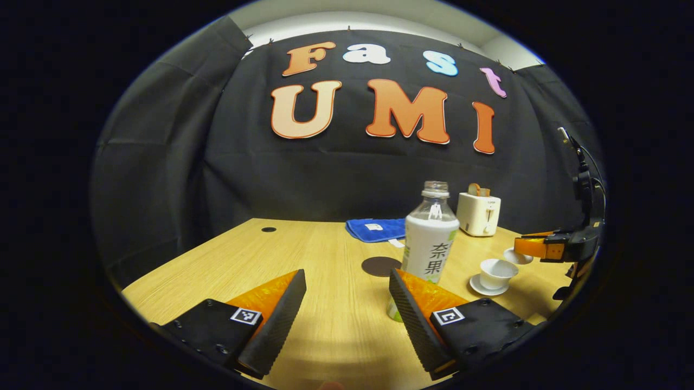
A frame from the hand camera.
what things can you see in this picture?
a wooden table with a plastic bottle, a white toaster, small white cups, a blue cloth and a dark round disc, plus big letters on a black curtain, gripper jaws and part of another robot arm.
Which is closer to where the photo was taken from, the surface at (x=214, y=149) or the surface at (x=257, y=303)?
The surface at (x=257, y=303).
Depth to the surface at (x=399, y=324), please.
0.180 m.
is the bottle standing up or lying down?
standing upright
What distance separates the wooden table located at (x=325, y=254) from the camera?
0.424 m.
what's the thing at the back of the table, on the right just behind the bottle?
it's a white toaster with something brownish sticking out of the top.
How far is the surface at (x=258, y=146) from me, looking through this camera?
0.640 m.
